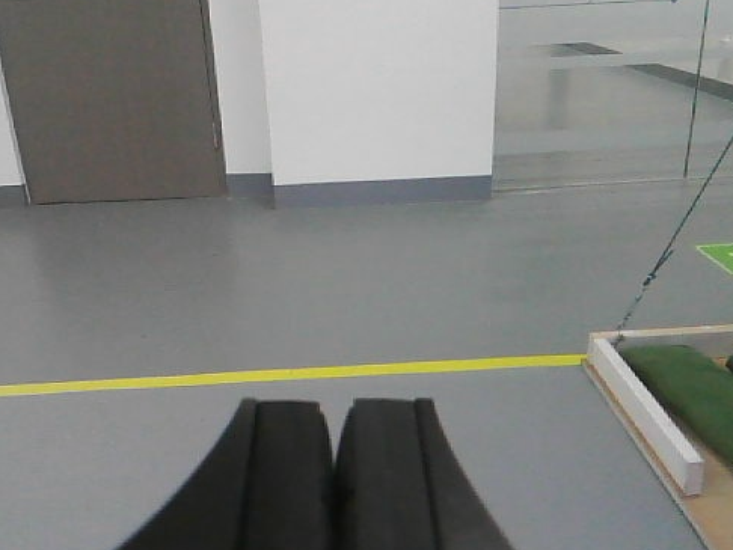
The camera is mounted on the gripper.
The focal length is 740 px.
Which is closer: the surface at [395, 95], the surface at [674, 394]?
A. the surface at [395, 95]
B. the surface at [674, 394]

B. the surface at [674, 394]

Of the two, the surface at [493, 449] and the surface at [49, 255], which one is farther back?
A. the surface at [49, 255]
B. the surface at [493, 449]

A. the surface at [49, 255]

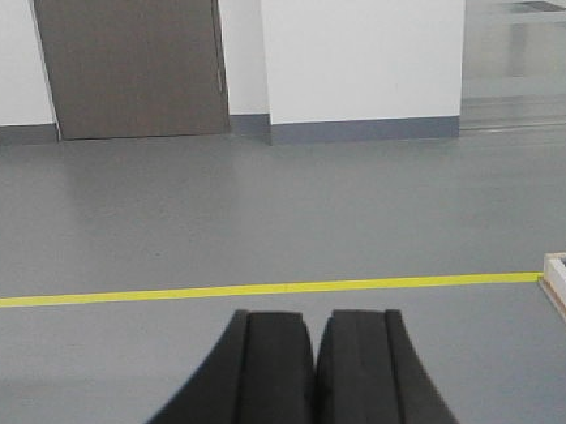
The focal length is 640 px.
Which is closer: the surface at [232, 305], the surface at [423, 50]?
A. the surface at [232, 305]
B. the surface at [423, 50]

A. the surface at [232, 305]

Of the two, the surface at [68, 272] and the surface at [13, 364], which one is farther back?
A. the surface at [13, 364]
B. the surface at [68, 272]

B. the surface at [68, 272]

